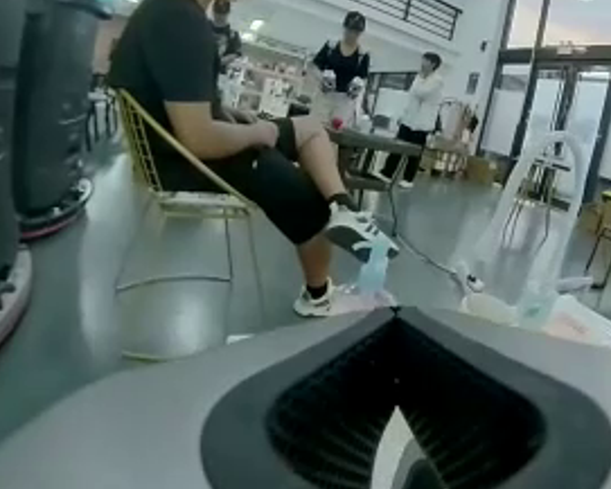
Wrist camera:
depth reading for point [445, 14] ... 538 centimetres.
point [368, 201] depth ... 310 centimetres.
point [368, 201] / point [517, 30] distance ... 497 centimetres.
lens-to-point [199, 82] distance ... 73 centimetres.
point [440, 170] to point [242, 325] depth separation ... 402 centimetres.
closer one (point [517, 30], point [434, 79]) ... Point [434, 79].
